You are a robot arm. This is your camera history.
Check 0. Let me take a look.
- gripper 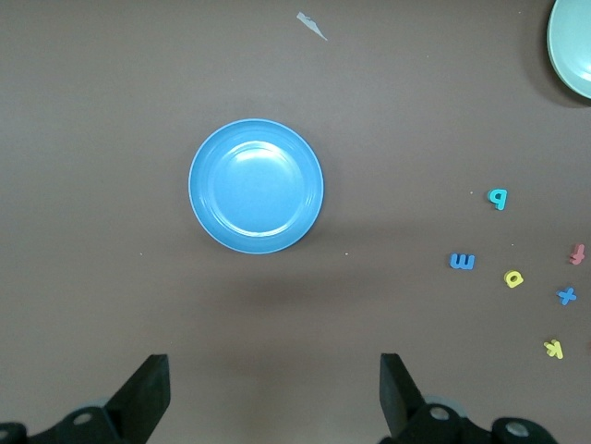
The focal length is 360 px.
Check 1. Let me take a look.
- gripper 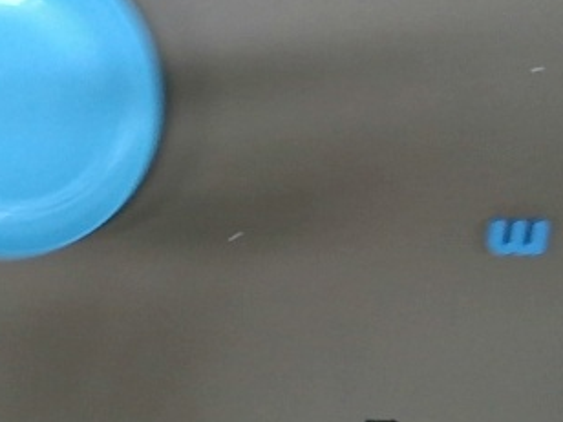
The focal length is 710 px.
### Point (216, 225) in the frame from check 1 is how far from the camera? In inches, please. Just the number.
18.1

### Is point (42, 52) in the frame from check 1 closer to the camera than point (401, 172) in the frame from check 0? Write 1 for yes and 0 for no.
1

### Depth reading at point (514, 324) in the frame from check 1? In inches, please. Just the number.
20.0

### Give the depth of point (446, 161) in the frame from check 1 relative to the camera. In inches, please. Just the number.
18.2

